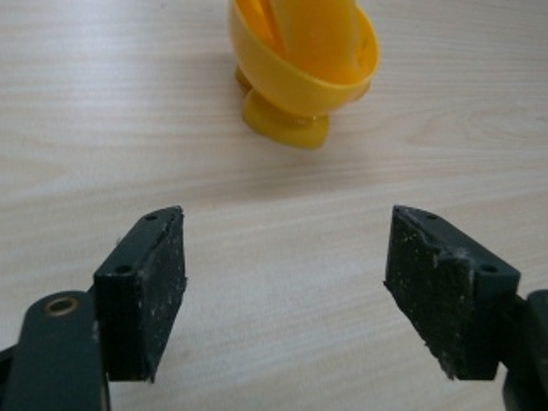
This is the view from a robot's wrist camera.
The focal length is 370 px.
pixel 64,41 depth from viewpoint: 21cm.
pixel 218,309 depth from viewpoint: 14cm.
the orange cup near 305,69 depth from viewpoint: 17cm.
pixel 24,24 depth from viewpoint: 21cm.
